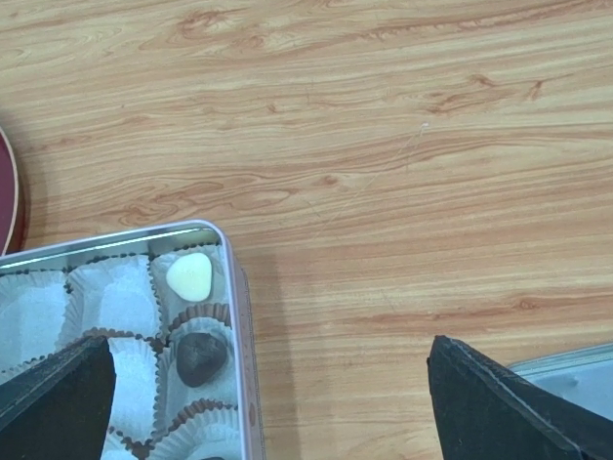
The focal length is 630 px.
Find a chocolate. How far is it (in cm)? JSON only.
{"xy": [198, 349], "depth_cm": 39.3}
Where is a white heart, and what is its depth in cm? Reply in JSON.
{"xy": [189, 275], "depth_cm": 41.8}
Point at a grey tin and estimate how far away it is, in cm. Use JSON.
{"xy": [159, 239], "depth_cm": 41.7}
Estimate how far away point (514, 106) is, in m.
0.458
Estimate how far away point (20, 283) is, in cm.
43.1
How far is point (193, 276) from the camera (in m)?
0.417
